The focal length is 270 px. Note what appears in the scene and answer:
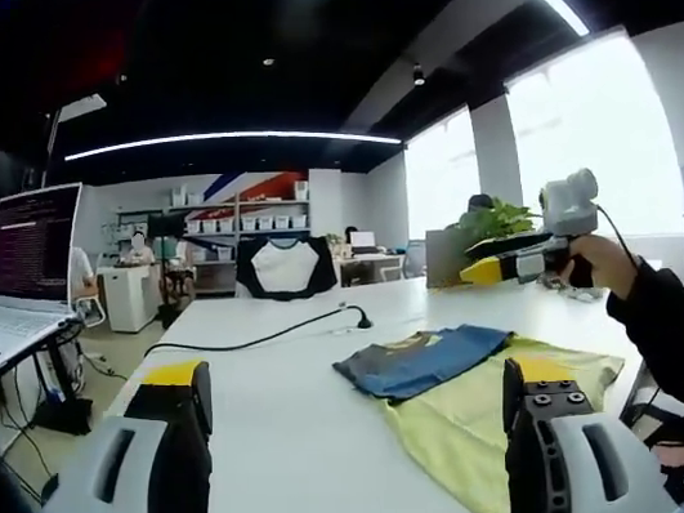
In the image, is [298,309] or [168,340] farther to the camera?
[298,309]

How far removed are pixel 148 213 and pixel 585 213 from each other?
608.6 centimetres

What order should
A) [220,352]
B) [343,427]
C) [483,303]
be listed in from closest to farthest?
[343,427]
[220,352]
[483,303]

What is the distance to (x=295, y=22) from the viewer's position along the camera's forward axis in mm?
1722

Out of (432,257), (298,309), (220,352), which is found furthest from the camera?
(432,257)

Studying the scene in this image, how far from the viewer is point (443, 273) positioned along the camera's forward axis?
1.116 meters

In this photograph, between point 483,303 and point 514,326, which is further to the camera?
point 483,303

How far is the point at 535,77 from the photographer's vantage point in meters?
1.814

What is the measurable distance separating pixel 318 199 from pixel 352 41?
362.4 centimetres

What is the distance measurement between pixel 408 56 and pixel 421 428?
2924 millimetres

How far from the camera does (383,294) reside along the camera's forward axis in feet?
3.569

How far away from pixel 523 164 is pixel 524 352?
8.940 ft

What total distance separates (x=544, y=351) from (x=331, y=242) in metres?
3.065

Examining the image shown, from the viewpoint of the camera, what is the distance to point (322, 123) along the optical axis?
12.923ft

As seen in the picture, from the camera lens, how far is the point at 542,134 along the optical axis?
6.426 ft

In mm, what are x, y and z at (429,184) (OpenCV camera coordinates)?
(1378, -1125, 4007)

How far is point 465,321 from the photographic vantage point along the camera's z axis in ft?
2.082

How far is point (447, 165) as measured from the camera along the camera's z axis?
11.686 feet

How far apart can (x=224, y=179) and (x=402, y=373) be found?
563.5 centimetres

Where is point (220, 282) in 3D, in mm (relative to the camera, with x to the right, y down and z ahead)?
(-2290, 515, 4738)

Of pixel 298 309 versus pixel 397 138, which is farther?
pixel 397 138

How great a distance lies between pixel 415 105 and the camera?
3260 mm

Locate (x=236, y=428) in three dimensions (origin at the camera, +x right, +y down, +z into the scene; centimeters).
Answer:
(-13.5, 21.6, 27.1)
